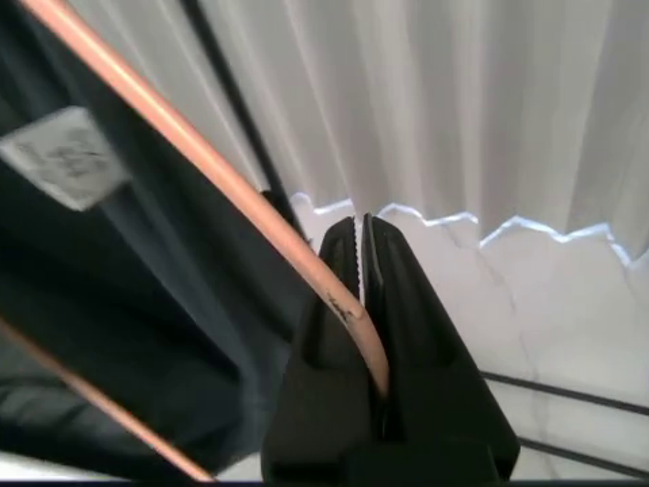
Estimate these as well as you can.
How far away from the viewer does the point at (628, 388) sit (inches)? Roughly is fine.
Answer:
~41 in
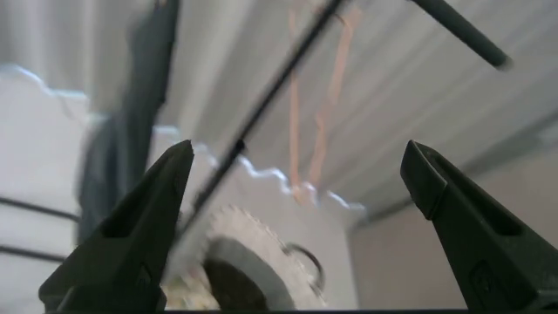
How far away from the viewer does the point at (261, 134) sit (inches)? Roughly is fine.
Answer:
~52 in
